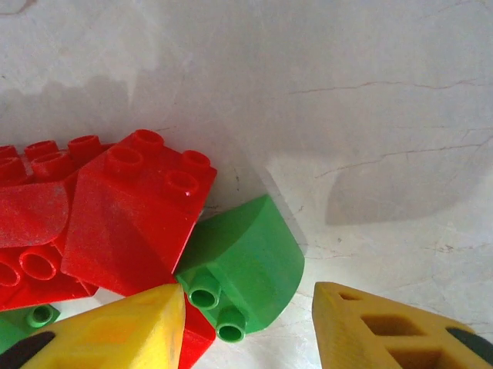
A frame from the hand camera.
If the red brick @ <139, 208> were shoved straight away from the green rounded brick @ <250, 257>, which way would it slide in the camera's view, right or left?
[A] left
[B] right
[A] left

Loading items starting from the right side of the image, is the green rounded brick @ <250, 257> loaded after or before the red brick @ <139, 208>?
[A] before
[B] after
[A] before

